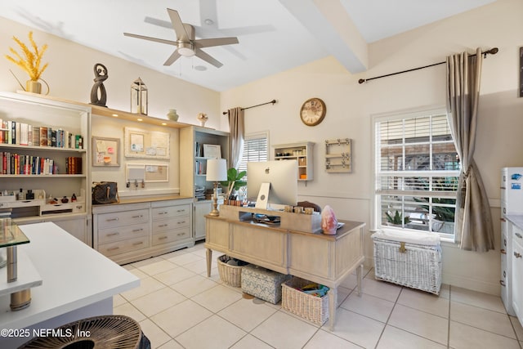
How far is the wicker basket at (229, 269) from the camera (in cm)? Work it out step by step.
Endpoints: (229, 256), (229, 286)
Real size ~ 34.1 cm
Apparent size = 286 - 256 = 30 px
Focal length ~ 240 px
Depth = focal length * real size / apparent size = 240 * 34.1 / 30 = 272.8 cm
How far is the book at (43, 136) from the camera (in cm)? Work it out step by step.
Endpoints: (43, 126), (43, 146)
Real size ~ 23.9 cm
Apparent size = 146 - 126 = 20 px
Depth = focal length * real size / apparent size = 240 * 23.9 / 20 = 286.8 cm
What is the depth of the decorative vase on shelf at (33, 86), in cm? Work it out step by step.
Endpoints: (25, 87), (42, 87)
Real size ~ 19.8 cm
Apparent size = 42 - 25 = 17 px
Depth = focal length * real size / apparent size = 240 * 19.8 / 17 = 279.5 cm
